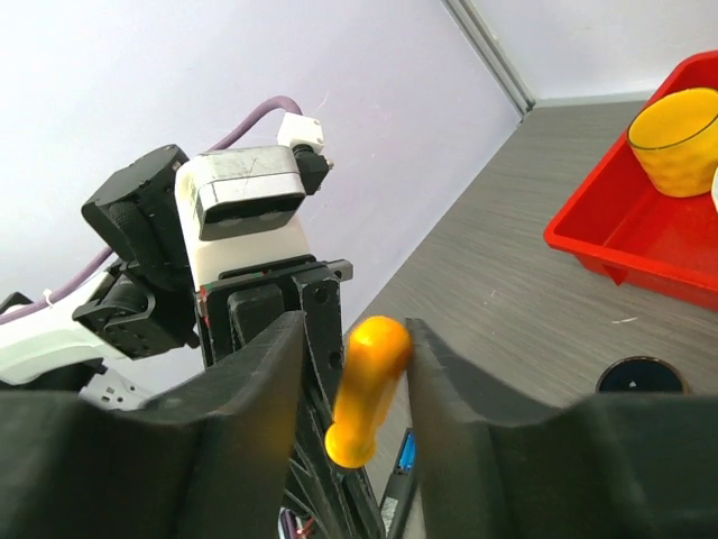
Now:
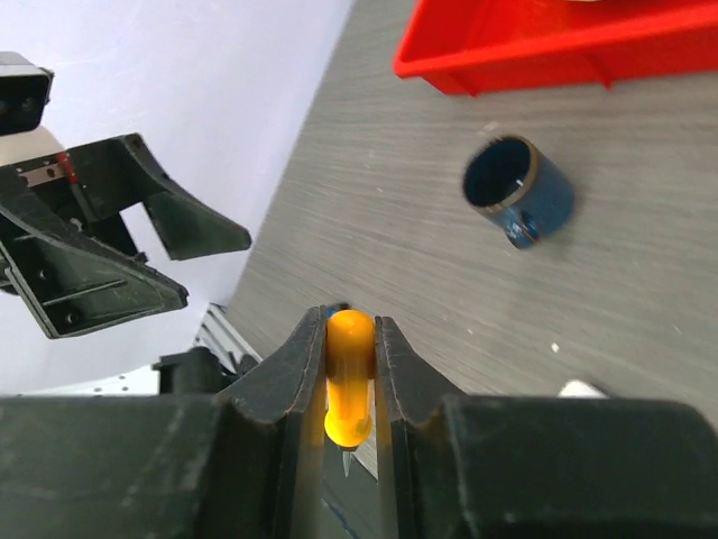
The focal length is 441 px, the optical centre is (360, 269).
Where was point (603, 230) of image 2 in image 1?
out of view
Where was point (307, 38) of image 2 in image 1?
[455, 158]
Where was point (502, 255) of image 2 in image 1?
hidden
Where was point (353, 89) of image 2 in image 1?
[489, 222]
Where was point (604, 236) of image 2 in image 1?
out of view
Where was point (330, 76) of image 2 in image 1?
[467, 200]
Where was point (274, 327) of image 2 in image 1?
hidden
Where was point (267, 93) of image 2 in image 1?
[404, 197]
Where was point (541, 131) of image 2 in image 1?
[686, 350]
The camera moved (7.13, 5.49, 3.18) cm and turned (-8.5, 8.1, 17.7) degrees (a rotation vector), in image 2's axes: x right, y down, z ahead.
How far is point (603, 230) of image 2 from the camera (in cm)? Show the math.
Match in image 1: out of view, so can't triangulate
Estimated depth ≈ 33.8 cm
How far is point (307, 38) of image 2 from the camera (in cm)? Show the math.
Match in image 1: (455, 158)
Lens distortion: small
Corrected for the turn = (455, 158) rotated by (8.5, -8.1, -17.7) degrees = (346, 73)
Parallax in x = 346 - 307 = 39 px
Pixels from centre = 346 - 360 = -14 px
Depth = (focal length * move right - pixels from centre * move ahead) / parallax = (441 * 7.13 - (-14) * 3.18) / 39 = (3144.33 - (-44.52)) / 39 = 3188.85 / 39 = 81.8 cm
